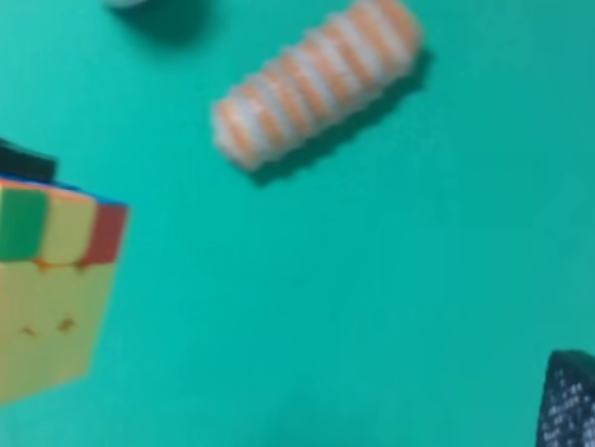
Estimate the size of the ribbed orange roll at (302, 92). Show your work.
Physical size ≈ 14.8 cm
Endpoints: (222, 149), (411, 17)
Size in the image = √((411 − 222)² + (149 − 17)²) = 231 px
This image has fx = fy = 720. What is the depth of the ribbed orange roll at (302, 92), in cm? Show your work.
Distance from the camera = focal length × physical size / size in the image = 720 × 14.8 / 231 = 46.1 cm
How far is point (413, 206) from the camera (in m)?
0.467
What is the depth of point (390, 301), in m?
0.454
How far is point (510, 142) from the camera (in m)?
0.466
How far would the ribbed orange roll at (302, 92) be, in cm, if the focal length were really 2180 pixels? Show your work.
Distance from the camera = focal length × physical size / size in the image = 2180 × 14.8 / 231 = 139.7 cm
